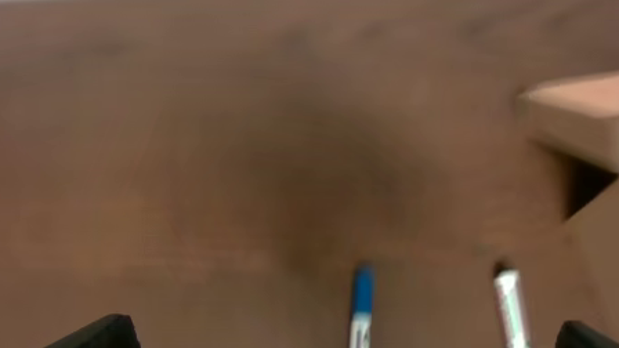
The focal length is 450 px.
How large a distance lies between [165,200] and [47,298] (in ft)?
0.408

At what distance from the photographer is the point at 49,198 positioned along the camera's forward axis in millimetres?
433

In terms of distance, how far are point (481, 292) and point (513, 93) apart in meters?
0.209

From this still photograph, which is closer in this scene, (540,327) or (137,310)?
(540,327)

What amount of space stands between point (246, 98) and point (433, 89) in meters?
0.191

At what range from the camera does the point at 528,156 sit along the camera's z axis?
413mm

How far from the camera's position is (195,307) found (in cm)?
37.8

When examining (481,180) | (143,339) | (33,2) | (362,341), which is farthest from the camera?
(33,2)

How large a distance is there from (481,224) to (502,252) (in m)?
0.029

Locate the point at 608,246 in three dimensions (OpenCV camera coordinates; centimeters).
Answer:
(23.5, 5.7, 33.2)

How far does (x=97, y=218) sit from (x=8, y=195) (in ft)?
0.304

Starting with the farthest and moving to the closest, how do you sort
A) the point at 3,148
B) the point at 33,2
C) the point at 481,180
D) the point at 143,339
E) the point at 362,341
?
the point at 33,2
the point at 3,148
the point at 481,180
the point at 143,339
the point at 362,341

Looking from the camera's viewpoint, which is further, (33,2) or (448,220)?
(33,2)

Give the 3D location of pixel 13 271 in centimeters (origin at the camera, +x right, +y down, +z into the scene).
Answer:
(-25.7, 8.5, 40.5)

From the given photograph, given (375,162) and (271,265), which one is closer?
(271,265)

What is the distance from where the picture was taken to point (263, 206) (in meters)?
0.412

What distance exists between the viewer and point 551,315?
34.9 cm

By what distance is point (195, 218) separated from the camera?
0.412 m

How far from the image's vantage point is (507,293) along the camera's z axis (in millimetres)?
359

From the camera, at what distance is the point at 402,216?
0.398 metres

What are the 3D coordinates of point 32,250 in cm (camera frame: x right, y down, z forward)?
(-24.4, 6.8, 41.1)

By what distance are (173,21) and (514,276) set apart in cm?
44.3

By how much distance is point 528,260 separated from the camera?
0.371 metres
